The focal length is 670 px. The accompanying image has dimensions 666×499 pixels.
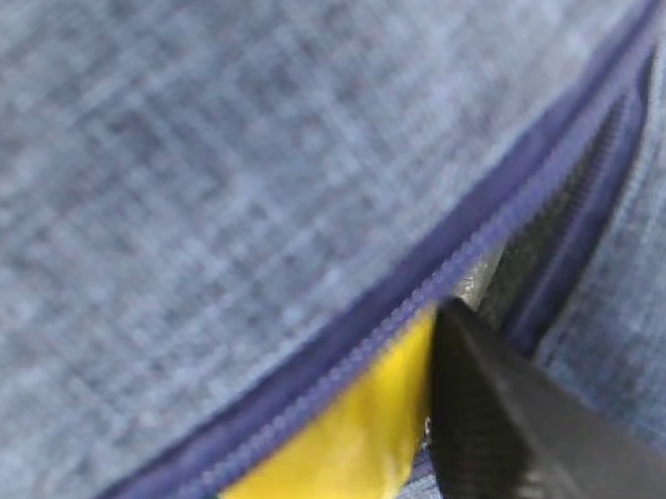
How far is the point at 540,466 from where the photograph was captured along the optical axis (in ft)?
0.246

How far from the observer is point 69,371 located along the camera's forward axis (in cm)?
6.3

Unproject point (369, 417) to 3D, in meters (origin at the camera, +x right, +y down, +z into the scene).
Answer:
(0.005, 0.023, 0.094)

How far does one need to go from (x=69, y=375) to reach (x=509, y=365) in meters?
0.060

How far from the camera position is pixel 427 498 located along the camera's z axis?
173 millimetres

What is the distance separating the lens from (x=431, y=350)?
114mm

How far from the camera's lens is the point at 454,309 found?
11.4cm

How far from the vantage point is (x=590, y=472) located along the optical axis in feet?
0.238

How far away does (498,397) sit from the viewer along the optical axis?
0.292ft

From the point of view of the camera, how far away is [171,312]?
6.4cm

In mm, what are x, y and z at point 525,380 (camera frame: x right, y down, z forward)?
(26, 17, 93)

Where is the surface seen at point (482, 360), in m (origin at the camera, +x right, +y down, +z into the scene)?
(0.021, 0.016, 0.097)

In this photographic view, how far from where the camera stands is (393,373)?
3.74 inches
